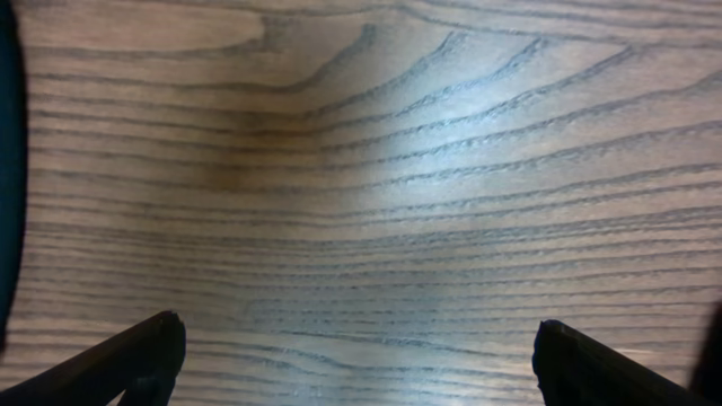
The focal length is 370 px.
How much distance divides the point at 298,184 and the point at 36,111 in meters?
0.099

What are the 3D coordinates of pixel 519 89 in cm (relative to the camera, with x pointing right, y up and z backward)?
(5.8, 4.2, -13.4)

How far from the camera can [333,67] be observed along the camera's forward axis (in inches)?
5.19

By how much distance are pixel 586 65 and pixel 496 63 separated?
33mm

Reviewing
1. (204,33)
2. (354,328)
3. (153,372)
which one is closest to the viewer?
(153,372)

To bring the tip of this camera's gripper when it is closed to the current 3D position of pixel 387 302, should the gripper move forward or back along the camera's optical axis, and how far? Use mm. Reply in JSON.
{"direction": "forward", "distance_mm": 53}

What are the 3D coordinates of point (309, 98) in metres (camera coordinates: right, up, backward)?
(-0.019, 0.038, -0.134)

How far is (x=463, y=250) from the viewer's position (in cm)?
14.4

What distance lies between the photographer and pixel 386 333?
15.0cm

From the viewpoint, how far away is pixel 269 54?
13.1 centimetres

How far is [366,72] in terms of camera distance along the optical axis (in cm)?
13.2

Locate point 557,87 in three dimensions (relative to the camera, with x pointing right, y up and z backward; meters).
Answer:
(0.072, 0.043, -0.134)

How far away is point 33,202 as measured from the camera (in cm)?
13.9

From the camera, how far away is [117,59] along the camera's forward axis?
0.429ft

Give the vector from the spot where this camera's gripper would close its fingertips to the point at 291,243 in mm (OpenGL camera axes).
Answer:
(-26, 18, -48)

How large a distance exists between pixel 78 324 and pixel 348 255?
4.51 inches

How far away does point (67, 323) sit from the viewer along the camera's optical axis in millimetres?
148

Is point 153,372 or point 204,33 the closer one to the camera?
point 153,372

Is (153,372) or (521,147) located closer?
(153,372)

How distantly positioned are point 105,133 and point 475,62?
139mm

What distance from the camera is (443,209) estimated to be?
0.464 ft

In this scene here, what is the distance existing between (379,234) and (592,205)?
84 millimetres

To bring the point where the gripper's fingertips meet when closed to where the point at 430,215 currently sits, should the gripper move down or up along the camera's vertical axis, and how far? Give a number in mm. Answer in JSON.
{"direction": "up", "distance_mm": 29}

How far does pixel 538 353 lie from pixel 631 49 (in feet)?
0.376

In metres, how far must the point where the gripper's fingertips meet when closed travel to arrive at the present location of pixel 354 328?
0.057

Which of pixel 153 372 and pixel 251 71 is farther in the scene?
pixel 251 71

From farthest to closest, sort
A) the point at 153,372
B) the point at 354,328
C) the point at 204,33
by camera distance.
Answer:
the point at 354,328 → the point at 204,33 → the point at 153,372
